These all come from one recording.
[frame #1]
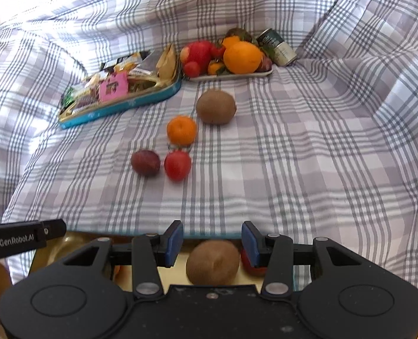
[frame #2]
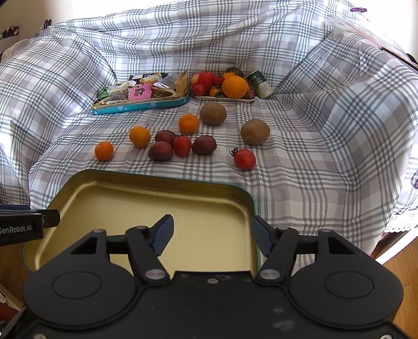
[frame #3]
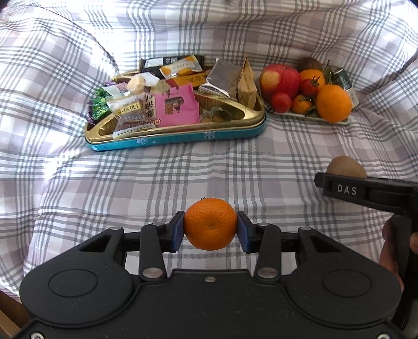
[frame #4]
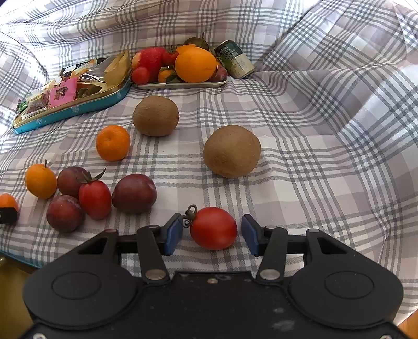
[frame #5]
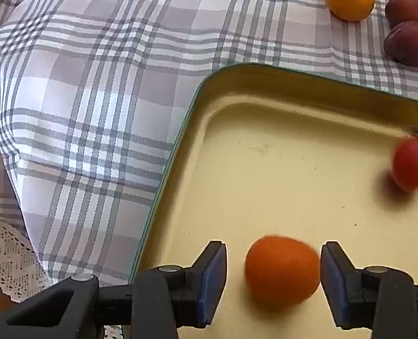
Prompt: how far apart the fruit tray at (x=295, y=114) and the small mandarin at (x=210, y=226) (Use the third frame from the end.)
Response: As the crow flies, the fruit tray at (x=295, y=114) to the small mandarin at (x=210, y=226) is 26.5 centimeters.

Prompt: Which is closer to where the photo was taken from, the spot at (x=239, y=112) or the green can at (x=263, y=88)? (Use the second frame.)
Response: The spot at (x=239, y=112) and the green can at (x=263, y=88) differ in depth, and the closer of them is the spot at (x=239, y=112).

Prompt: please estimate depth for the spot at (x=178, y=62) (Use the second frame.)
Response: Along the camera's viewing axis, the spot at (x=178, y=62) is 61.1 centimeters out.

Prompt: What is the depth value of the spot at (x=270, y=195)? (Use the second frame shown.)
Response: The scene depth at the spot at (x=270, y=195) is 29.0 centimeters.

